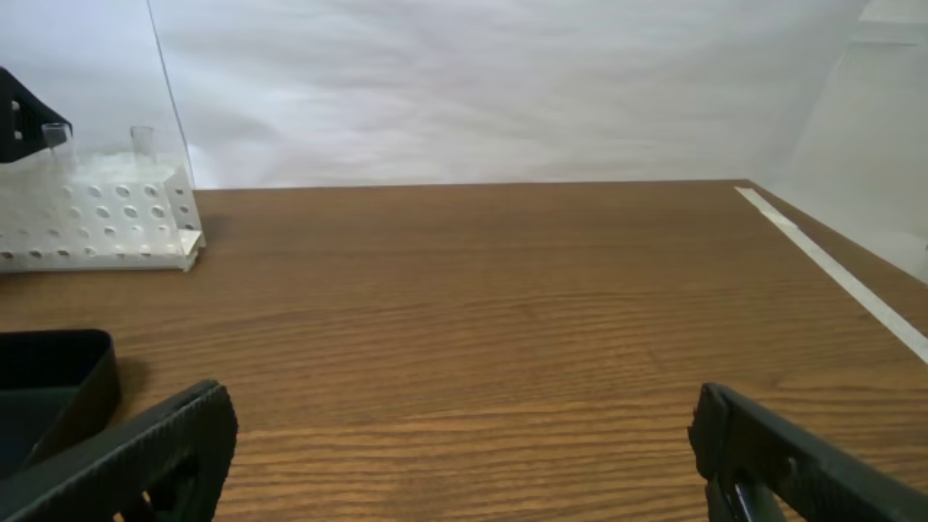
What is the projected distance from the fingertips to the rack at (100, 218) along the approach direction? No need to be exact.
298 mm.
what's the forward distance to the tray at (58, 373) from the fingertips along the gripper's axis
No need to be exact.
160 mm.
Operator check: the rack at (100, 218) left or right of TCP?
Left.
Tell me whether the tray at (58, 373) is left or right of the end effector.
Left.
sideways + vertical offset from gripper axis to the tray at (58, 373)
Left by 267 mm / down by 134 mm.
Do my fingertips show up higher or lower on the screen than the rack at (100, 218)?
Lower.
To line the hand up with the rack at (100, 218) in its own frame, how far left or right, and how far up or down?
Left by 317 mm / down by 83 mm.
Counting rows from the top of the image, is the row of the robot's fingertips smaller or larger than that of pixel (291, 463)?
Smaller.
